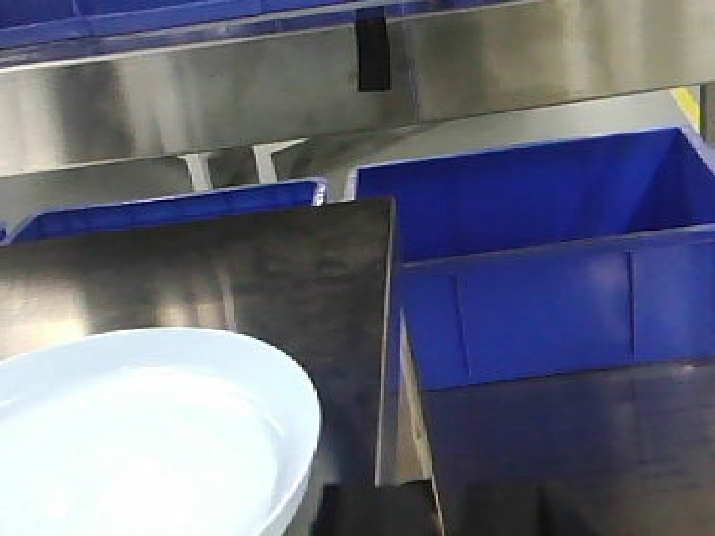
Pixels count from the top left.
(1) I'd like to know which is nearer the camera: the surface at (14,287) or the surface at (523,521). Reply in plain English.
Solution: Pretty sure it's the surface at (523,521).
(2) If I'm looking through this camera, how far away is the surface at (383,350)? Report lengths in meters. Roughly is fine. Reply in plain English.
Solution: Somewhere near 0.41 m.
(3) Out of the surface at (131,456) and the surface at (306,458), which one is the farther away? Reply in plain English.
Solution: The surface at (131,456) is farther.
